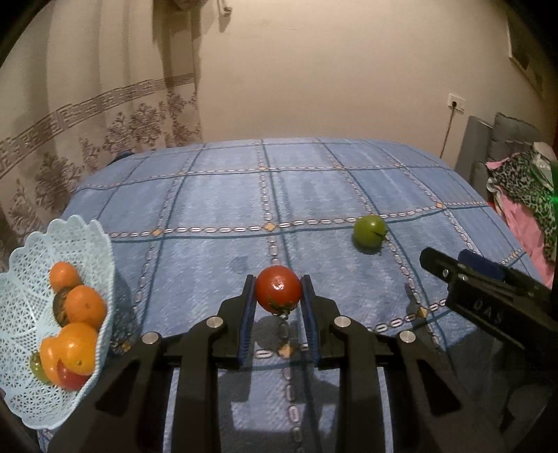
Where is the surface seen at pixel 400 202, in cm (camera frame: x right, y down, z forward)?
(17.1, -3.7, 26.2)

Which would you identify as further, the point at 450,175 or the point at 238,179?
the point at 450,175

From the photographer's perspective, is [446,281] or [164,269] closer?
[446,281]

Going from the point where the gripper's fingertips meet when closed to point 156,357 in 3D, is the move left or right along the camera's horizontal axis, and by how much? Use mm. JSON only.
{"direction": "left", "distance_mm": 42}

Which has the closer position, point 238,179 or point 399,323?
point 399,323

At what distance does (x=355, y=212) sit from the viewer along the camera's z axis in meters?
0.246

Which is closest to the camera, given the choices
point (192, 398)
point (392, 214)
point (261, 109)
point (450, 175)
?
point (192, 398)

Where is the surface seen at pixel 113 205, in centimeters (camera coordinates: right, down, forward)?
(-23.8, -3.4, 24.4)

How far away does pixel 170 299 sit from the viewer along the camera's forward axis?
0.157 meters

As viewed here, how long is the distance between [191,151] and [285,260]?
321mm

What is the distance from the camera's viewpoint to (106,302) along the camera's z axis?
12.5 centimetres

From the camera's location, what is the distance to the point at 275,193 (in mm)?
269

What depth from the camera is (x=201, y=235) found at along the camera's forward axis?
21.1 cm

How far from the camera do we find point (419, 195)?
0.272 metres

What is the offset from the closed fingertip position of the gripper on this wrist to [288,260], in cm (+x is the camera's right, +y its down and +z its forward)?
(1.1, -0.5, 6.4)

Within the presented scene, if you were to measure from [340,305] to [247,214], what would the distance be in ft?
0.461

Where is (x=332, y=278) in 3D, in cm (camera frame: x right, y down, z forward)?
(4.9, 4.4, 18.1)

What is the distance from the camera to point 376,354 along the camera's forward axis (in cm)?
6.3

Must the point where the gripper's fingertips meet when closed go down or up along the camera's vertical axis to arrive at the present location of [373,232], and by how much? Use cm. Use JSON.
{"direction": "up", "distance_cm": 3.1}

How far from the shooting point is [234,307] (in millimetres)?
92

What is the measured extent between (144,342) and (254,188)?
23.7cm

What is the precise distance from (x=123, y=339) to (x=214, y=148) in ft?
1.219

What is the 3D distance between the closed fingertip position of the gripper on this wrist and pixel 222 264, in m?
0.076

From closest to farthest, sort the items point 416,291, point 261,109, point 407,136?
point 416,291 < point 261,109 < point 407,136

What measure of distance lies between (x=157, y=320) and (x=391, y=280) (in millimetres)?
207

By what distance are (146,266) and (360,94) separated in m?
1.135

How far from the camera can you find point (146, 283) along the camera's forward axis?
0.540ft
